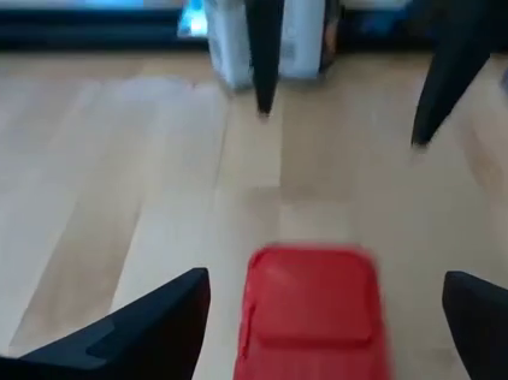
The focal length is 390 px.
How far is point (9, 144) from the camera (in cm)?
30.9
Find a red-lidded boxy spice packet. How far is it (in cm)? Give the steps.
Location: (314, 337)
Edges: (238, 338), (385, 338)
Size in the image = 385 − 238 = 147 px
True size ≈ 4.7 cm
Distance from the camera = focal length × true size ÷ size in the image = 390 × 4.7 ÷ 147 = 12.5 cm
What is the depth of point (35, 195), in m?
0.27
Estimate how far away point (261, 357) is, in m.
0.12
